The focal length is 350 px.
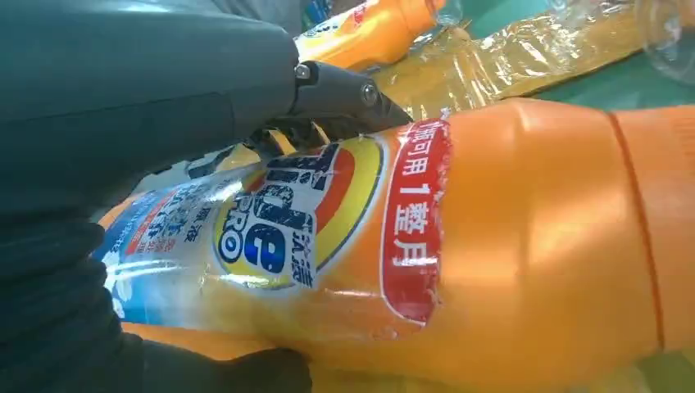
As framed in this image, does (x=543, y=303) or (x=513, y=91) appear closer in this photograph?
(x=543, y=303)

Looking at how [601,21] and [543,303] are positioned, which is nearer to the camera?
[543,303]

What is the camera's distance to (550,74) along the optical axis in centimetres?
21.5

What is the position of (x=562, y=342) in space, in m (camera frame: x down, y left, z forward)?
(0.033, -0.048, 0.080)

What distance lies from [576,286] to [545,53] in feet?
0.691

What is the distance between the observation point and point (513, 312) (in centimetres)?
7.9

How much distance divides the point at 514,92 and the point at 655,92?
0.230 ft

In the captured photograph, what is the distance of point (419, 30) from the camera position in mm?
338

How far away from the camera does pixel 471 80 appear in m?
0.257

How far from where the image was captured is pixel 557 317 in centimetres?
7.9

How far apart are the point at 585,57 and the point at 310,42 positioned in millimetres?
256

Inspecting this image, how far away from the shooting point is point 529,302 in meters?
0.078

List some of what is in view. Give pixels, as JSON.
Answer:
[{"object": "bottle", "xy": [507, 246]}]

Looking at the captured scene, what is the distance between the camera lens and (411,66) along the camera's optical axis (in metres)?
0.337

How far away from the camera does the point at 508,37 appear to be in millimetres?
272

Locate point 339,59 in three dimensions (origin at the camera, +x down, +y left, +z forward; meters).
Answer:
(-0.143, 0.012, 0.358)

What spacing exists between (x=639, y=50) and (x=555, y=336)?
0.197 meters
